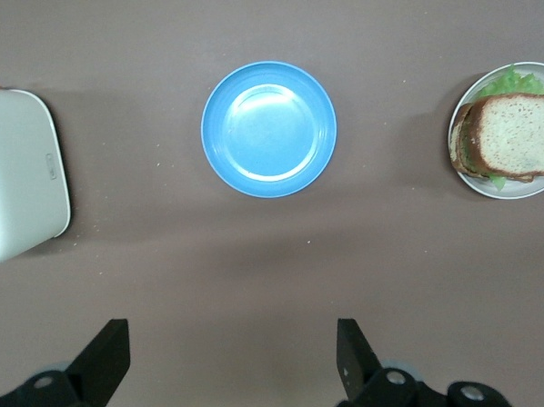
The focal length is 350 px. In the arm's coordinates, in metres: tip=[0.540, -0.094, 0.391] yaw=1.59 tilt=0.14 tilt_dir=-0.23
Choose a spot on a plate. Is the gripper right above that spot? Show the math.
Plate: at (268, 123)
Going straight down, the gripper lands at: (258, 176)
Gap right in the picture ≈ 0.018 m
Gap up in the picture ≈ 0.081 m
Picture right, in the arm's axes = (cos(yaw), sin(yaw)) = (cos(1.59), sin(1.59)) = (-0.019, 1.000)
Picture up, in the arm's axes = (-sin(yaw), cos(yaw)) = (-1.000, -0.019)
Move = gap right * picture right + gap up * picture up = 0.018 * (-0.019, 1.000) + 0.081 * (-1.000, -0.019) = (-0.081, 0.016) m
New position = tip + move = (0.540, -0.094) + (-0.081, 0.016) = (0.459, -0.078) m
Distance to move = sqrt((-0.081)^2 + 0.016^2) = 0.083 m
Lined up (within 0.02 m)? 0.083 >= 0.02, so no
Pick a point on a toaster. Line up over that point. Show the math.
Toaster: at (15, 198)
Going straight down, the gripper lands at: (258, 176)
Gap right in the picture ≈ -0.301 m
Gap up in the picture ≈ 0.000 m
Picture right, in the arm's axes = (cos(yaw), sin(yaw)) = (cos(1.59), sin(1.59)) = (-0.019, 1.000)
Picture up, in the arm's axes = (-sin(yaw), cos(yaw)) = (-1.000, -0.019)
Move = gap right * picture right + gap up * picture up = -0.301 * (-0.019, 1.000) + 0.000 * (-1.000, -0.019) = (0.006, -0.301) m
New position = tip + move = (0.540, -0.094) + (0.006, -0.301) = (0.546, -0.395) m
Distance to move = sqrt(0.006^2 + (-0.301)^2) = 0.301 m
Already lined up (within 0.02 m)? 0.301 >= 0.02, so no
